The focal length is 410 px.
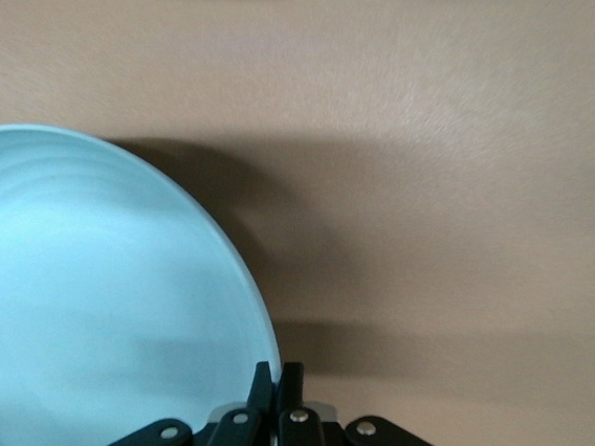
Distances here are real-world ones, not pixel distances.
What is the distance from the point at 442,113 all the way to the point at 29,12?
0.555 ft

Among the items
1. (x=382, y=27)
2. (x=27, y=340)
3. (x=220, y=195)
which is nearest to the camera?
(x=382, y=27)

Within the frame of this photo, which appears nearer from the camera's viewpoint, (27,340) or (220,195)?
(220,195)

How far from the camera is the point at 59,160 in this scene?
167 mm

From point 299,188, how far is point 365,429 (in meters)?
0.097

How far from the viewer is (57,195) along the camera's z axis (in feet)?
0.568

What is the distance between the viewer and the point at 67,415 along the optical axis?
0.660 feet

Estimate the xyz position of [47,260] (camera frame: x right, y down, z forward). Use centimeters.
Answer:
(-11.4, 1.7, 18.6)

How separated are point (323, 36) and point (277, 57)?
1.9 cm

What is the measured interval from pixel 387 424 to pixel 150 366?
12.8cm

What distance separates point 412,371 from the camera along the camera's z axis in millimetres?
182

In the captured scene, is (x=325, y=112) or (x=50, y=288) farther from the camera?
(x=50, y=288)

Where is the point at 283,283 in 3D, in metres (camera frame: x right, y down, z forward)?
(-0.006, 0.027, 0.180)

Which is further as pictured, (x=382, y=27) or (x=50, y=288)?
(x=50, y=288)

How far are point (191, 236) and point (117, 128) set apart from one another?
0.179ft

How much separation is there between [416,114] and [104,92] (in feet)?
0.418

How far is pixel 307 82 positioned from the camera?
0.161 metres

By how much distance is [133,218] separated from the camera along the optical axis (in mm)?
173

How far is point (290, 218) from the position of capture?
6.83 inches

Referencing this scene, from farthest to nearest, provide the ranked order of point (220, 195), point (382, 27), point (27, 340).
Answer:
1. point (27, 340)
2. point (220, 195)
3. point (382, 27)

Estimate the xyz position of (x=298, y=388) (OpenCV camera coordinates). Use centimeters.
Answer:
(0.0, 5.6, 13.6)

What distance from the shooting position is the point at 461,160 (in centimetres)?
16.1

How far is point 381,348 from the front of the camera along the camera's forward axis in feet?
0.594
